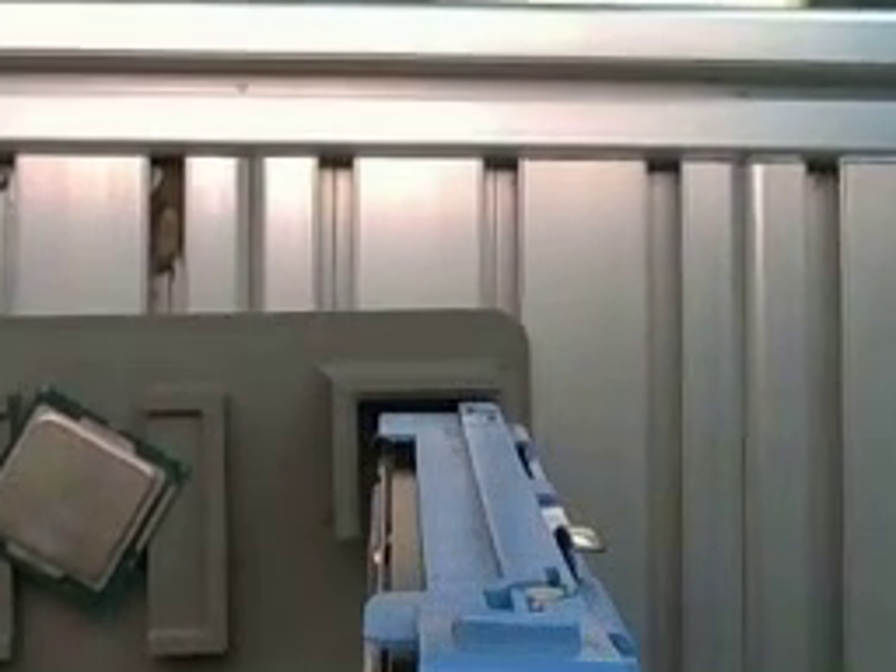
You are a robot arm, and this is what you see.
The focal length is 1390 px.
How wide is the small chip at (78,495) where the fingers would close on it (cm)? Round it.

4 cm

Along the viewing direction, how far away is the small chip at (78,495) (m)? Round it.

0.31 m

